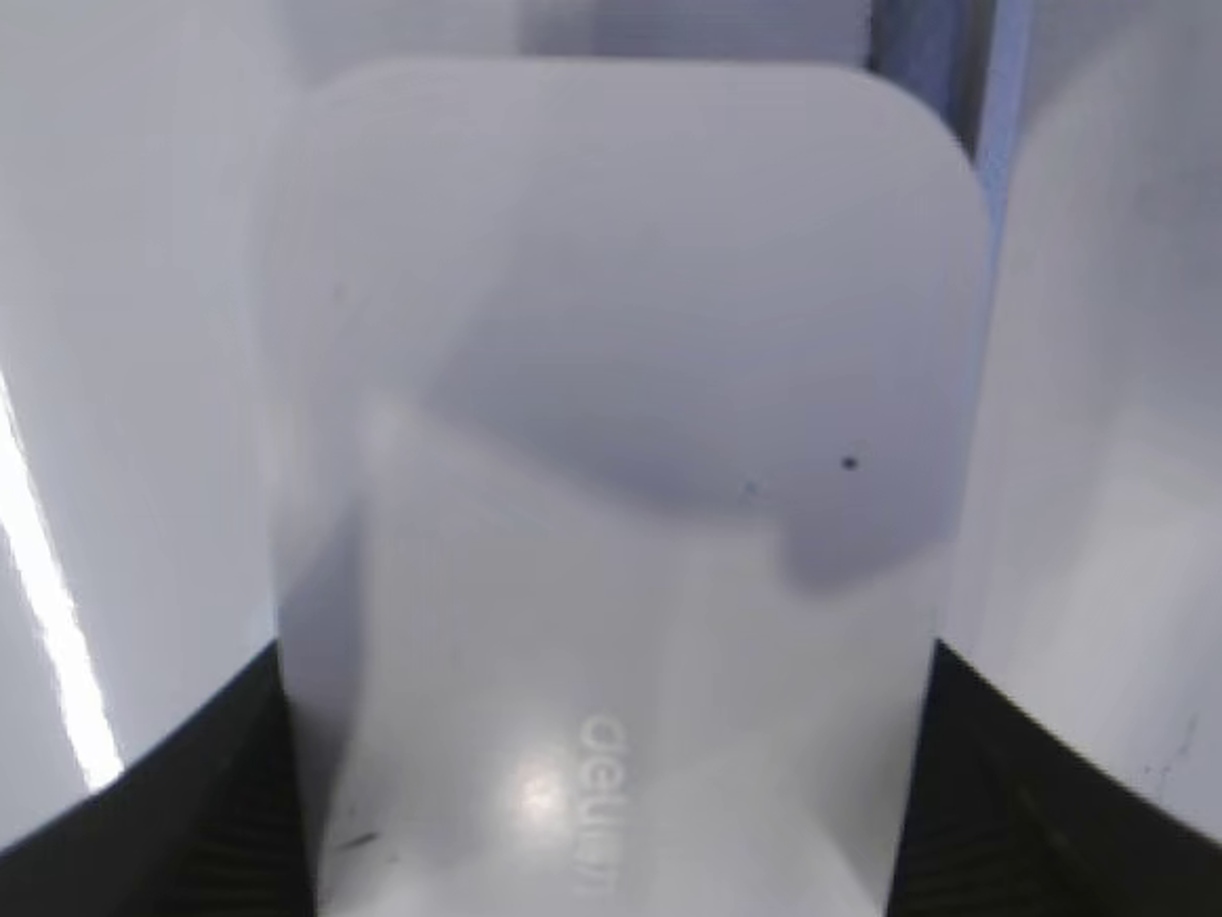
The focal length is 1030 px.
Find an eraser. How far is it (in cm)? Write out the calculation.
Position in the image: (625, 528)
Edge pixels: (276, 534), (949, 534)
Span in pixels = 949 - 276 = 673 px
Physical span ≈ 5.9 cm
Distance from the camera = focal length · physical span / span in pixels = 1030 · 5.9 / 673 = 9.0 cm
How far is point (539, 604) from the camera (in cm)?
9.2
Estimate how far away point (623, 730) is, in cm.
9.6
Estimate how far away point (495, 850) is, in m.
0.10
